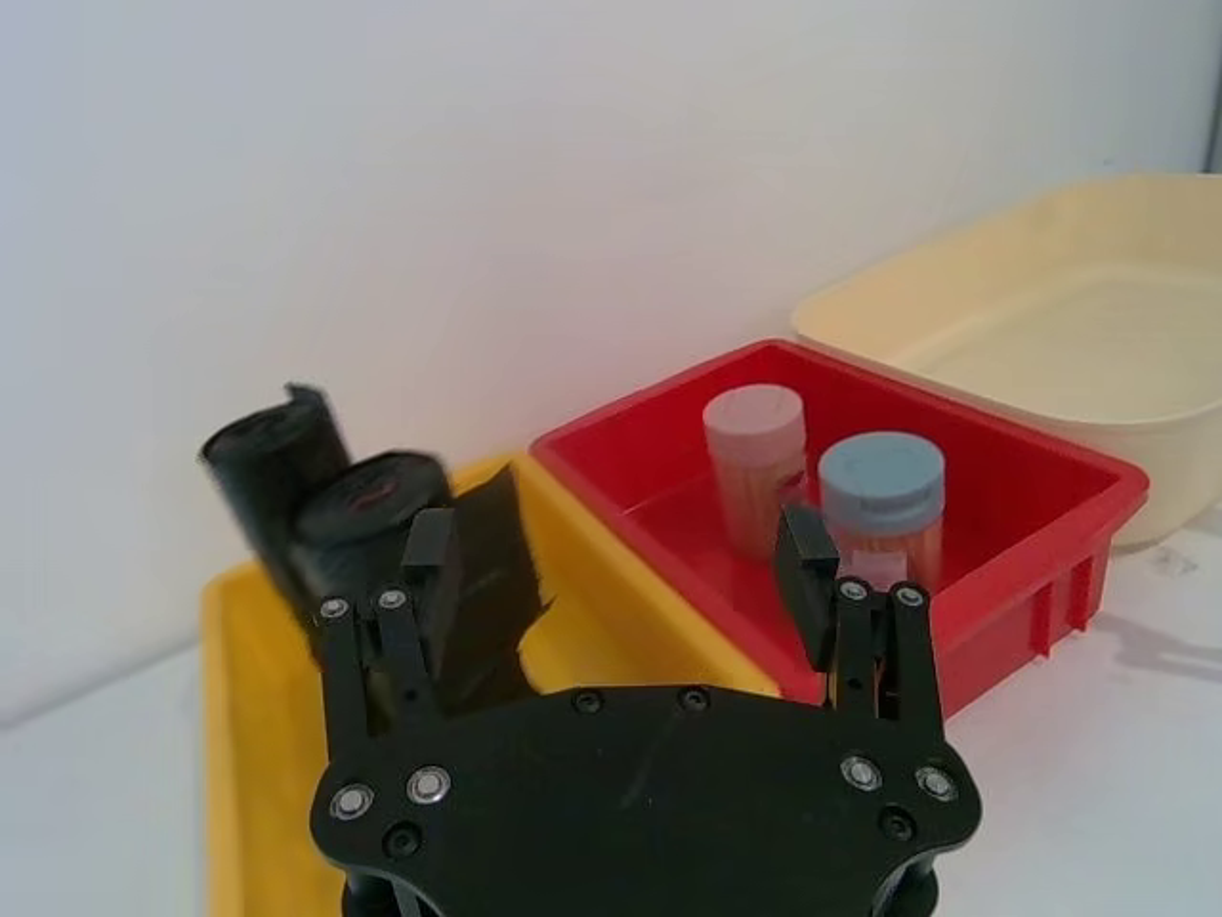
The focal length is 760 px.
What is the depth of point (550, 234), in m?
0.47
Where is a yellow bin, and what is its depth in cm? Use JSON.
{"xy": [239, 755], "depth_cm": 27.9}
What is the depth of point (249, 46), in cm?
36.6
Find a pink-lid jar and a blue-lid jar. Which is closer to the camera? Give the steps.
Pink-lid jar: at (755, 446), depth ~ 36.7 cm
Blue-lid jar: at (883, 490), depth ~ 29.8 cm
Comparison: 29.8 < 36.7
Answer: blue-lid jar
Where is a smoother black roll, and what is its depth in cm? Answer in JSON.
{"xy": [377, 522], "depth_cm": 20.6}
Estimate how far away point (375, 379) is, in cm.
45.4
